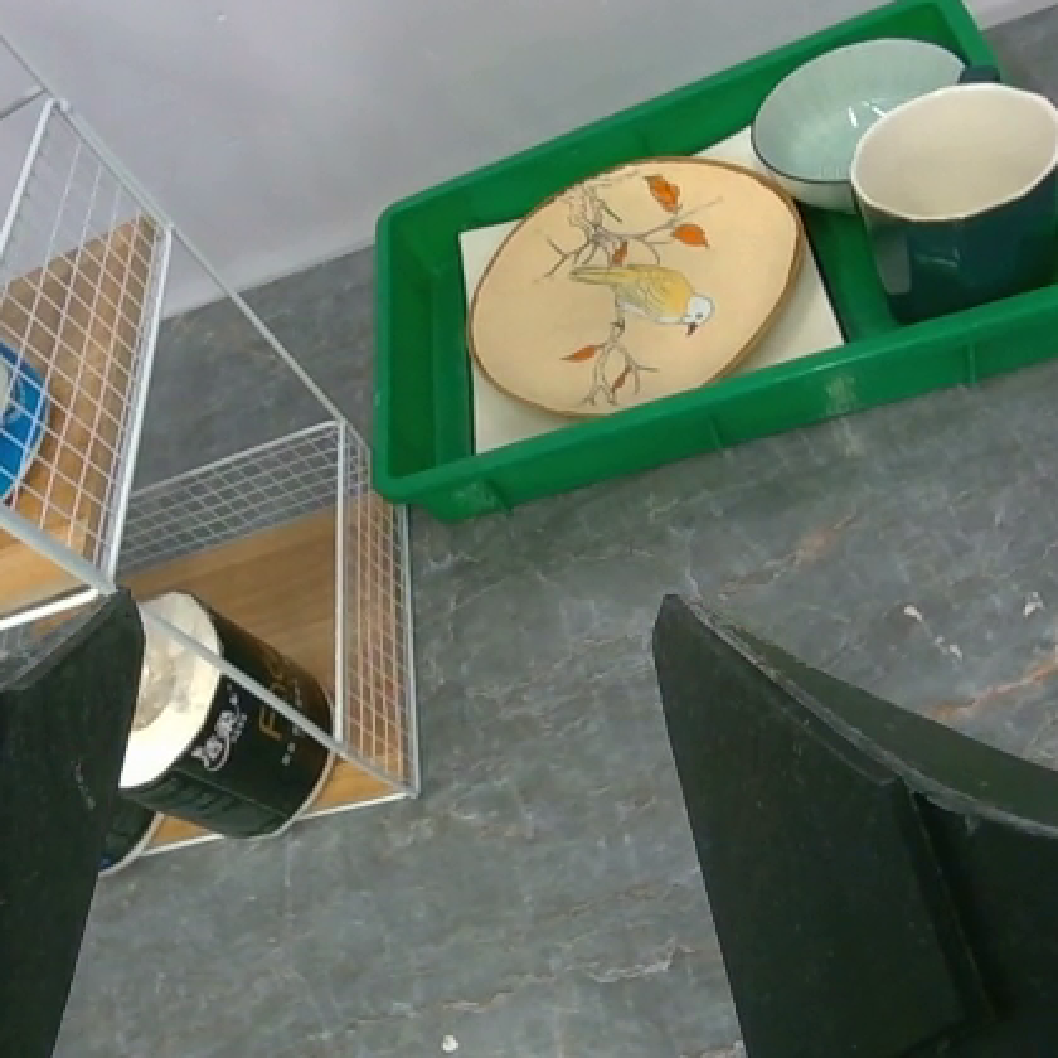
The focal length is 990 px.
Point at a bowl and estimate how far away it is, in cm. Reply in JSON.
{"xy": [812, 119], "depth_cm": 56.8}
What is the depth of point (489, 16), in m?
0.654
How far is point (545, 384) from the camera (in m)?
0.584
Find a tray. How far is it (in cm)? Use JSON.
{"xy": [426, 366], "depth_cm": 65.1}
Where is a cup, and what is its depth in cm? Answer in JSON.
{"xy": [953, 175], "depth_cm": 43.8}
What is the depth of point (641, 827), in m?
0.454
